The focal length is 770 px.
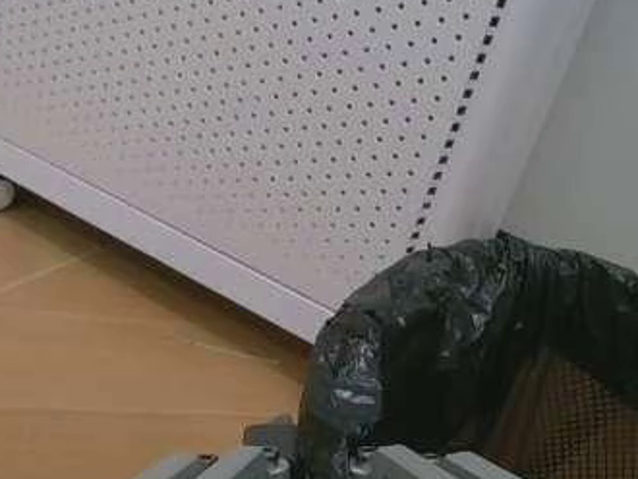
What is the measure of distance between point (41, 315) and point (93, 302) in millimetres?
61

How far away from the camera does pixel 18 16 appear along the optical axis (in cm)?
78.0

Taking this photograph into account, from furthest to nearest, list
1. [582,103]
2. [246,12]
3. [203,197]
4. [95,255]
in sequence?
[582,103] > [95,255] > [203,197] > [246,12]

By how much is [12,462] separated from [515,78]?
489 millimetres

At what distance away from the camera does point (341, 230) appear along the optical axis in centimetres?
67.5

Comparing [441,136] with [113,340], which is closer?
[441,136]

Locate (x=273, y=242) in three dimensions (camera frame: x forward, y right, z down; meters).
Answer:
(0.710, -0.043, 0.003)

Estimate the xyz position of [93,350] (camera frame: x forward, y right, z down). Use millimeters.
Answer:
(716, -216, 107)

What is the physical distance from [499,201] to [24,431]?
0.50 m

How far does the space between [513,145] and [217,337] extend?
34.9 cm

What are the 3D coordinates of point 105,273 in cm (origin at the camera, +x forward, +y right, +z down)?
(84.2, -24.0, 3.8)

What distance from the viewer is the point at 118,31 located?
2.378 feet

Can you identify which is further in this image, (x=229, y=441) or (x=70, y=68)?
(x=70, y=68)

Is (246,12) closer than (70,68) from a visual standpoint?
Yes

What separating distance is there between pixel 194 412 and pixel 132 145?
0.27 metres

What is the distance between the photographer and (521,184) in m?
1.09

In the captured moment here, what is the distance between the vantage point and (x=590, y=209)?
1.05 m

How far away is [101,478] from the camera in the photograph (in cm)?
58.0

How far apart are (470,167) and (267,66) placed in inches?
7.61

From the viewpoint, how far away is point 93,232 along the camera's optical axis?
2.995 feet

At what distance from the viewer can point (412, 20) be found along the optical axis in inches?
23.44

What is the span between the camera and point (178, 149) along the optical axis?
730 millimetres

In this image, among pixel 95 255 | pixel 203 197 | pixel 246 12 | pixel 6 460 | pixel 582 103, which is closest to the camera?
pixel 6 460
